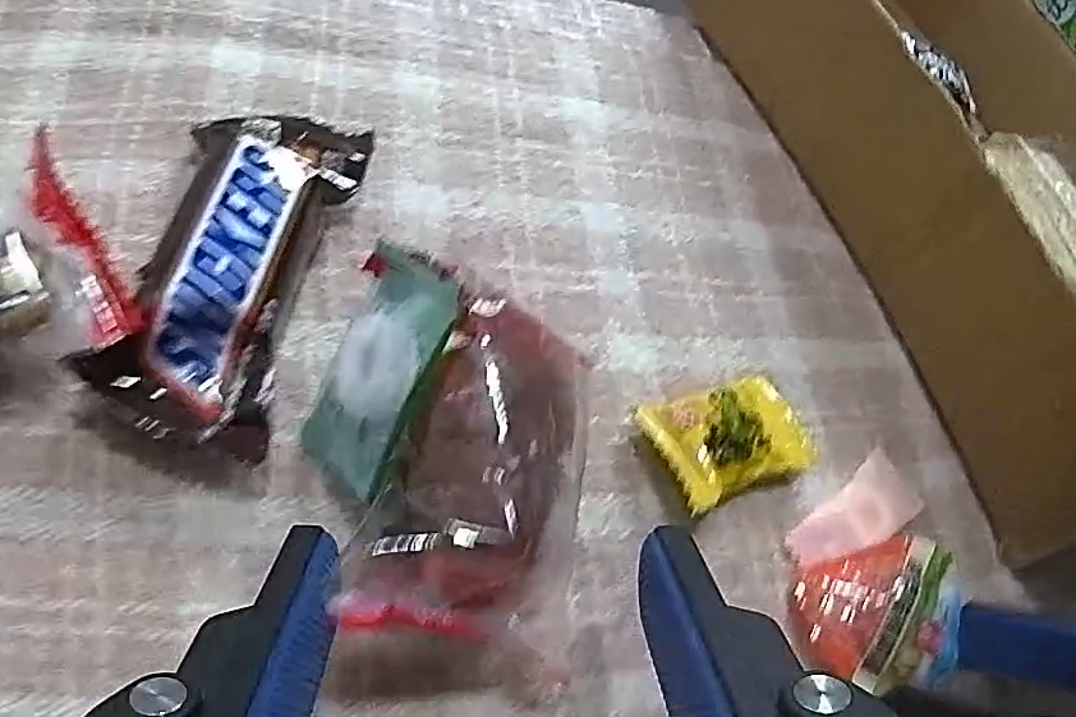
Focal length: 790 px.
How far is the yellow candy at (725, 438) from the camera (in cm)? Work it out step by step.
Actual span ≈ 2.5 cm
Opposite edges: (705, 390), (747, 489)
Apparent span = sqrt((747 - 705)^2 + (489 - 390)^2) = 108 px
Depth = focal length * actual span / apparent span = 790 * 2.5 / 108 = 18.3 cm
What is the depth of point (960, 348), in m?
0.20
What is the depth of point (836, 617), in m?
0.16
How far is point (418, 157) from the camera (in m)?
0.19
